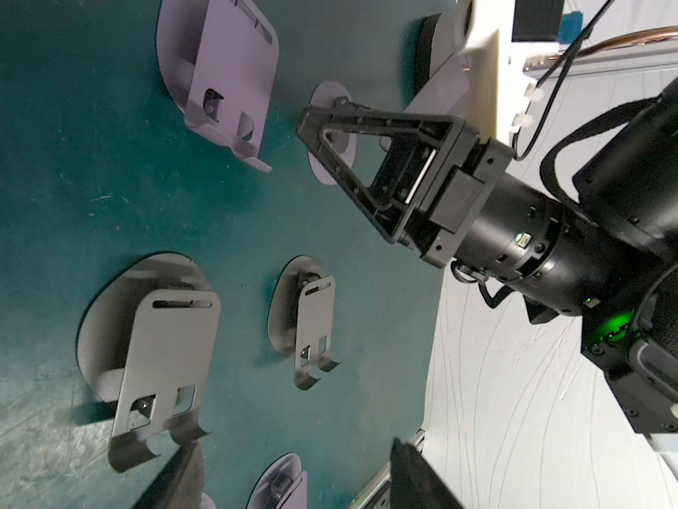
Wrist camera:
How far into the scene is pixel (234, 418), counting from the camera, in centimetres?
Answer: about 25.6 centimetres
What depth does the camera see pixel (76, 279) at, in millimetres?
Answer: about 151 millimetres
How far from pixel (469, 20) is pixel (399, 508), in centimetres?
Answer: about 20.0 centimetres
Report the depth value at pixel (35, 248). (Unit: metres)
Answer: about 0.136 metres
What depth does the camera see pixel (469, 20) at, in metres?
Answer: about 0.186 metres
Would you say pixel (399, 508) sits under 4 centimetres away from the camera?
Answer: no
